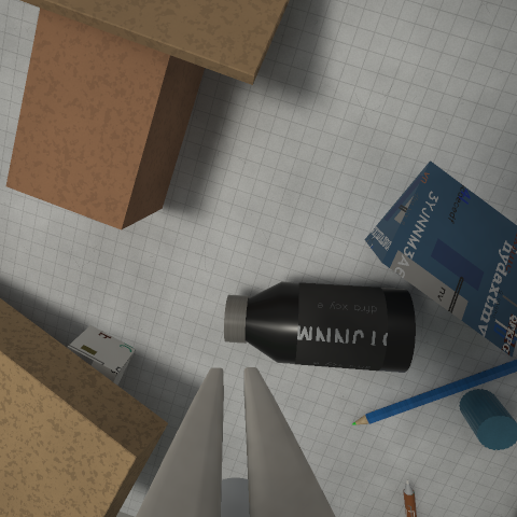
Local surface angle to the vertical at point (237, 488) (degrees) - 9 degrees
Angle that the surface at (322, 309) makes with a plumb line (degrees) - 47 degrees
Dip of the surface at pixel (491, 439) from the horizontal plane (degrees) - 0 degrees
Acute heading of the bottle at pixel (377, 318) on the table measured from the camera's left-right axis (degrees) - 2 degrees
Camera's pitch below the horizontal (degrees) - 75 degrees
